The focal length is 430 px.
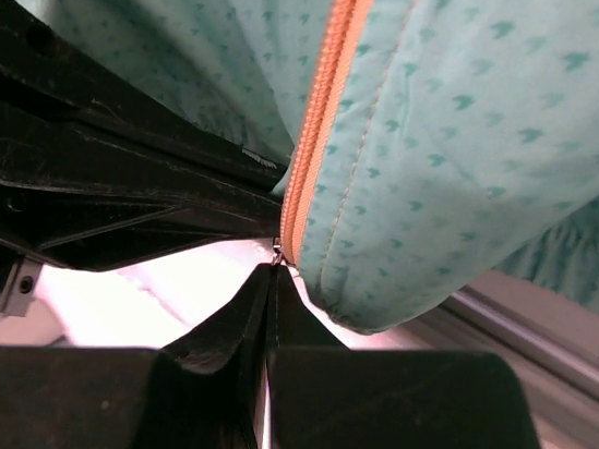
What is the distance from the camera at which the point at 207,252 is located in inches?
8.99

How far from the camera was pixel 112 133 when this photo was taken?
0.108 meters

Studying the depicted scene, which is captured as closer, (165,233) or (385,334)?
(165,233)

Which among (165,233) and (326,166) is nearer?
(326,166)

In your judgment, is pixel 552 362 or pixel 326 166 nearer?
pixel 326 166

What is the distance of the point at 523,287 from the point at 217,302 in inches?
6.99

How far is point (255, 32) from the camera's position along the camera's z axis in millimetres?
109

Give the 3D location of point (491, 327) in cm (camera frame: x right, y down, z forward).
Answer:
(6.0, 3.2, 13.5)

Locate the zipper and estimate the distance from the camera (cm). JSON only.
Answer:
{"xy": [319, 101], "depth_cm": 8.3}

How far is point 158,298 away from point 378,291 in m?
0.267

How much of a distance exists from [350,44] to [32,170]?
74mm

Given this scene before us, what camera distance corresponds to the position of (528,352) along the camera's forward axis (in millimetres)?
129

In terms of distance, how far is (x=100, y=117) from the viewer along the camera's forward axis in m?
0.105

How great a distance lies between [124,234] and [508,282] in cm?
12.2

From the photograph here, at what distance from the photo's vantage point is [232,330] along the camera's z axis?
0.285ft

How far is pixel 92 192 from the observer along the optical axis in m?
0.103

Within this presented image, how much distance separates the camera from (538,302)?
0.118m

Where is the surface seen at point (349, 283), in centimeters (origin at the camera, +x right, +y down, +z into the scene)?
(1.2, 1.4, 10.1)
